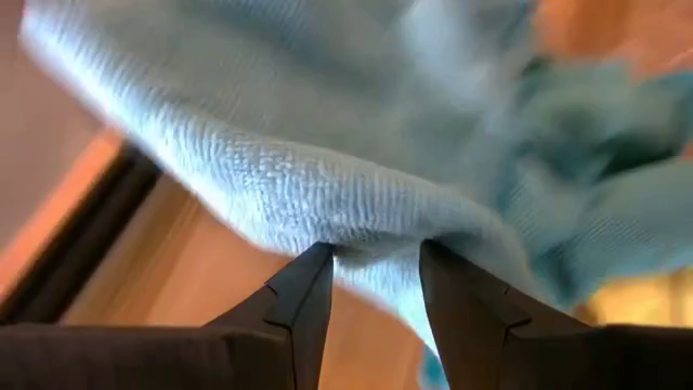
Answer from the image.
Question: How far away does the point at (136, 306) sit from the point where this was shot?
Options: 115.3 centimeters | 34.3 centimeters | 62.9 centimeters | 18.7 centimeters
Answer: 18.7 centimeters

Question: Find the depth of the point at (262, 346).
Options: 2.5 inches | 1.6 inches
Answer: 1.6 inches

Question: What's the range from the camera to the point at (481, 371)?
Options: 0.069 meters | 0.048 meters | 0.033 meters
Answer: 0.069 meters

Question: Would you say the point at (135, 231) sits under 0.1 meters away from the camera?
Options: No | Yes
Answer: No

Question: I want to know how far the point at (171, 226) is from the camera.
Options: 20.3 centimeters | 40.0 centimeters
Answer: 20.3 centimeters

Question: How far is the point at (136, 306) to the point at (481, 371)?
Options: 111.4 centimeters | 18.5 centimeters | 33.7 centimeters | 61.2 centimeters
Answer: 18.5 centimeters

